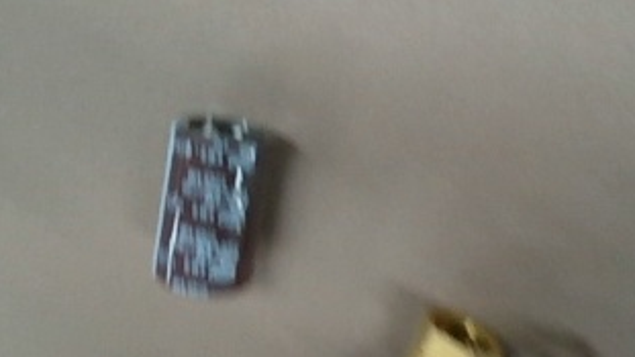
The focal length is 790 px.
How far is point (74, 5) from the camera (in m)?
0.237
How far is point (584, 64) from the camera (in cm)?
21.9
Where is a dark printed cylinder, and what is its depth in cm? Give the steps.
Location: (207, 207)
Endpoints: (198, 294), (217, 118)
Apparent size = √((217 − 198)² + (294 − 118)²) = 177 px
Actual size ≈ 5.0 cm
Depth = focal length × actual size ÷ apparent size = 790 × 5.0 ÷ 177 = 22.3 cm
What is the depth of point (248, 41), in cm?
23.2
